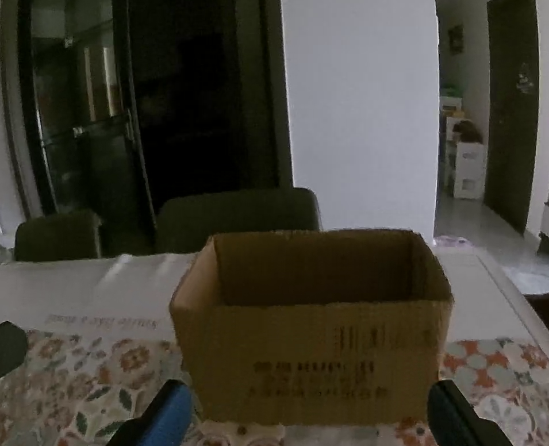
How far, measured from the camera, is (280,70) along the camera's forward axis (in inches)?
50.83

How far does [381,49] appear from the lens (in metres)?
1.209

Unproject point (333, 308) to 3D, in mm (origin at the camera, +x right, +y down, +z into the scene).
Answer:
(43, 62, 249)

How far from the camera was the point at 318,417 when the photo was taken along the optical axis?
11.86 inches

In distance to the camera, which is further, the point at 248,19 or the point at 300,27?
the point at 248,19

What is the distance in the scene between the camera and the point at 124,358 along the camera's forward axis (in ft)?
1.447

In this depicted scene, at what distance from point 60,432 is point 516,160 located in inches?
125.88

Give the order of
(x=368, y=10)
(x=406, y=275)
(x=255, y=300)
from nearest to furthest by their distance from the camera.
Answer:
(x=406, y=275), (x=255, y=300), (x=368, y=10)

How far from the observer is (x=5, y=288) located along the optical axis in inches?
28.62

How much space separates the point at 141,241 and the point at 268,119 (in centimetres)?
90.2

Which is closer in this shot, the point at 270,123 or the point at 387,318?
the point at 387,318

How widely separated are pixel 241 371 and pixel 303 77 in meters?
1.227

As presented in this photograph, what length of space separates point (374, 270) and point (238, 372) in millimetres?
192

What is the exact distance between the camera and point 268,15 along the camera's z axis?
1218 millimetres

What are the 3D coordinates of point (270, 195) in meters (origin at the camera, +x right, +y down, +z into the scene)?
(-0.009, -0.060, 0.759)

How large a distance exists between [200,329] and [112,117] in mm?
1621

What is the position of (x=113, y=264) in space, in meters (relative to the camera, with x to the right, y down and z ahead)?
(-0.372, 0.083, 0.754)

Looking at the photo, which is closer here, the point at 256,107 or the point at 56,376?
the point at 56,376

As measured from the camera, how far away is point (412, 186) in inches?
54.42

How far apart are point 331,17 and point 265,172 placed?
736 millimetres

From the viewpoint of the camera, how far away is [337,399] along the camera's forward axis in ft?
0.939

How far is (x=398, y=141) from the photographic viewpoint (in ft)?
4.352

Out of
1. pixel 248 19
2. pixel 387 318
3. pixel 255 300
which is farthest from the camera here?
pixel 248 19
